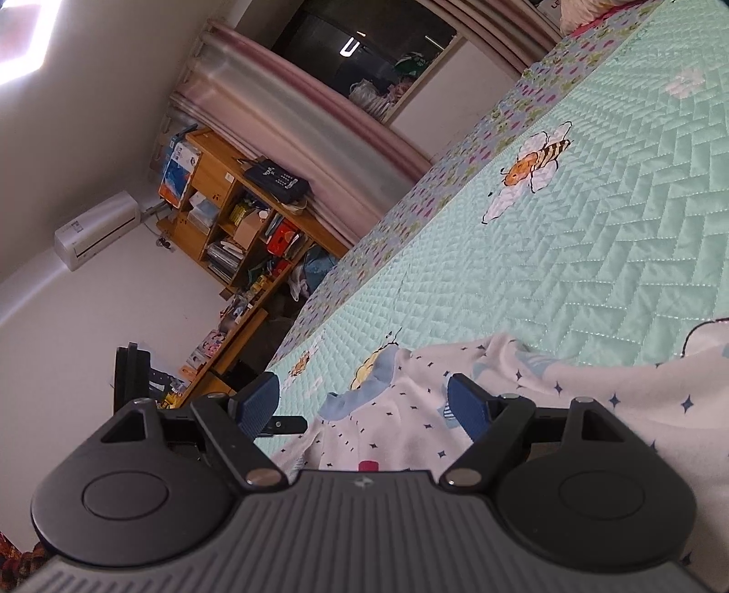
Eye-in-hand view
What is the depth value of the spot at (194, 213) in centimetres? Spell it out.
Two hundred thirty-two centimetres.
What's the depth of the spot at (98, 421) in this frame in centimetres? Spell it out.
One hundred forty-seven centimetres.
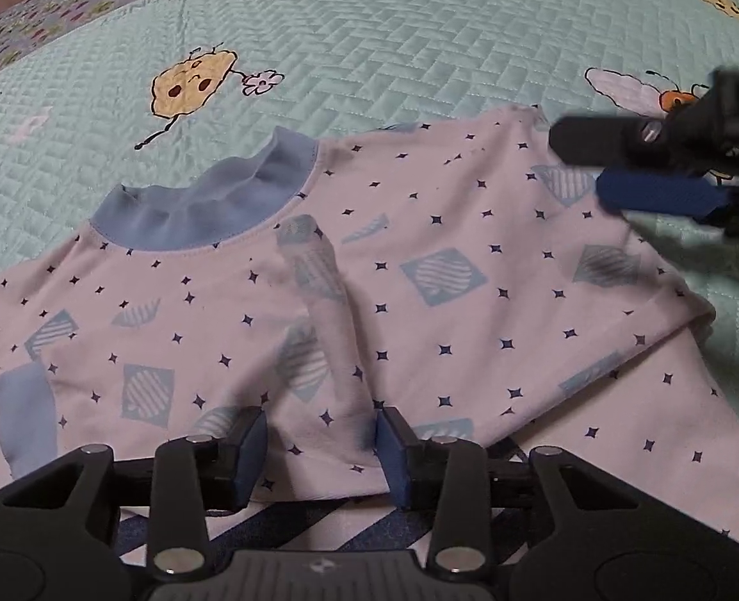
What is the depth value of the spot at (588, 384) in centimetres? Spell it out.
Sixteen centimetres.
What's the depth of the spot at (50, 395) in this frame in centimetres? Spell it out.
Seventeen centimetres.
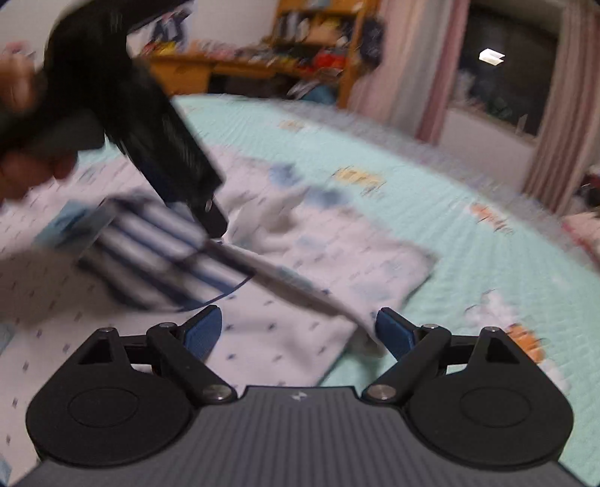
What is the depth value of the spot at (198, 47) in centimetres? Spell it out.
One hundred seventy-eight centimetres.
What's the depth of the spot at (450, 161) in this frame in centimetres? Spell it out.
One hundred fourteen centimetres.
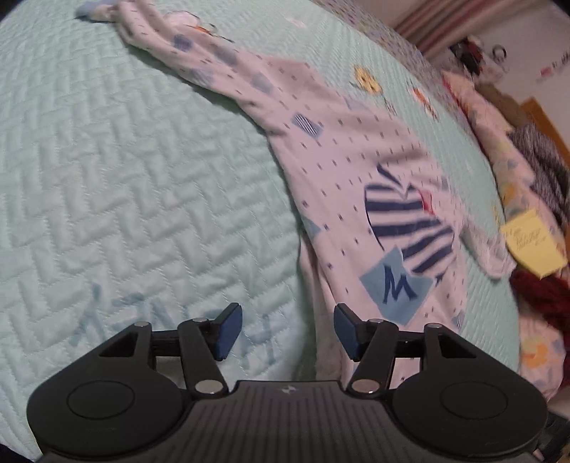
What is the depth value of the spot at (380, 379) in centimetres? Spell it out.
Six centimetres.
What's the depth of the spot at (94, 295) in this frame in centimetres? Spell it out.
Twelve centimetres.
